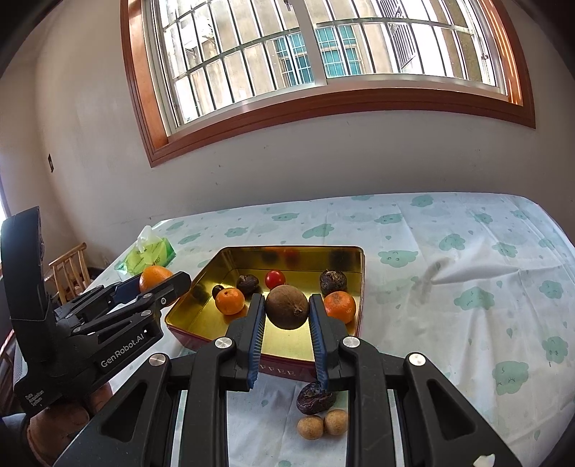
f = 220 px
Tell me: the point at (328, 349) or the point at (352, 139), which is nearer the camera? The point at (328, 349)
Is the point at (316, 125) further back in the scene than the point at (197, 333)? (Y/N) Y
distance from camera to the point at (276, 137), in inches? Around 24.7 inches
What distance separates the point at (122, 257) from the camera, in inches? Around 22.9 inches
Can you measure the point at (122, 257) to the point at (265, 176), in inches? Around 22.0 inches
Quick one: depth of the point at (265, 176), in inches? Around 28.0 inches
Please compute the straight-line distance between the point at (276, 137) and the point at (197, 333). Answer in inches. Around 22.9 inches
